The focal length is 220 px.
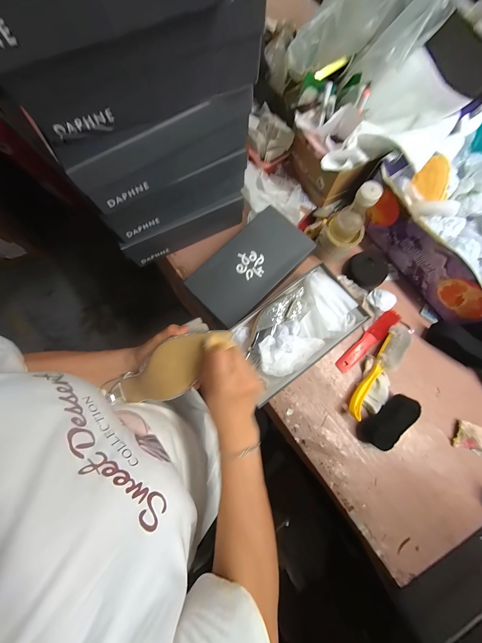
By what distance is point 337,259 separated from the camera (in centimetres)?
56.0

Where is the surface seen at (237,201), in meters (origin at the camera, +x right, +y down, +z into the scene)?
(-0.008, -0.275, 0.509)

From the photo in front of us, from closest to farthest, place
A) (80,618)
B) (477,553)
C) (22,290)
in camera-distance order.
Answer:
(80,618), (477,553), (22,290)

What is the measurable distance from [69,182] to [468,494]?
1.849m

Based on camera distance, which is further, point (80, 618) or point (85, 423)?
point (85, 423)

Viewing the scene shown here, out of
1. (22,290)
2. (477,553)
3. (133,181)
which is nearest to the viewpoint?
(133,181)

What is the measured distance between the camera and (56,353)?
0.344 metres

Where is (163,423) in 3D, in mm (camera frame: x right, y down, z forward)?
(-118, 155, 337)

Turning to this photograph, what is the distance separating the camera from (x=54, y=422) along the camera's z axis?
0.202 meters

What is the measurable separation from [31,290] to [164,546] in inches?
64.22

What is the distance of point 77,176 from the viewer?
0.301 m

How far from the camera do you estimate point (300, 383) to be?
50.8 centimetres

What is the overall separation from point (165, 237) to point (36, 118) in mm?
263

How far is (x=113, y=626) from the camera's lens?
0.141 meters

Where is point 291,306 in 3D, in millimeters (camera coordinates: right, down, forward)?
(105, -31, 459)

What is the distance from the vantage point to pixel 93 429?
223 mm

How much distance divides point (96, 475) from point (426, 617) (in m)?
0.581

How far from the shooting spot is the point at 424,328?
0.530m

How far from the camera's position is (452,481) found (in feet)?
1.533

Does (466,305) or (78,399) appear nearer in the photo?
(78,399)

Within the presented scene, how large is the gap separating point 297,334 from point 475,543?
1.708 feet

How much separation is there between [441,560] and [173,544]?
57.5 cm

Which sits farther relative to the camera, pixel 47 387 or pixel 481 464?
pixel 481 464
